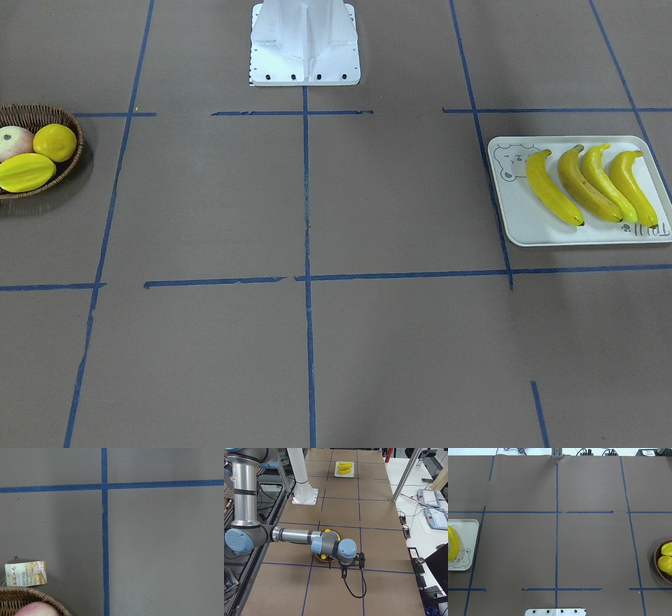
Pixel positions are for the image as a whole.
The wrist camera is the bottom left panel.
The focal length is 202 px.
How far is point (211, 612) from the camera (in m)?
0.35
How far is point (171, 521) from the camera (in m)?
0.35
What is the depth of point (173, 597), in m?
0.35
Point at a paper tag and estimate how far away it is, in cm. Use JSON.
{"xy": [25, 573], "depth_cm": 35.9}
